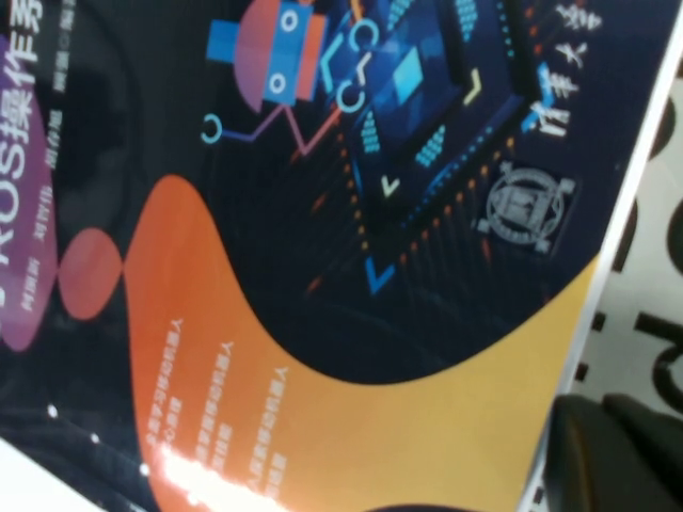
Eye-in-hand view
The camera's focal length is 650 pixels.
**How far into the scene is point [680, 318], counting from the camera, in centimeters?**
It's roughly 12.1 cm from the lens.

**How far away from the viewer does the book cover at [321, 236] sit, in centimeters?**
Estimated at 14.3 cm.

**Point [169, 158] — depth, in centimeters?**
Looks like 16.5 cm.

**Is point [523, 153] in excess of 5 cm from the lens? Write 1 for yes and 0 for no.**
1

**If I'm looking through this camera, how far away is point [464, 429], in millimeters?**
Close to 129 mm.

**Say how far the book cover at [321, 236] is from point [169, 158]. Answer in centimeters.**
It comes to 5.0 cm.

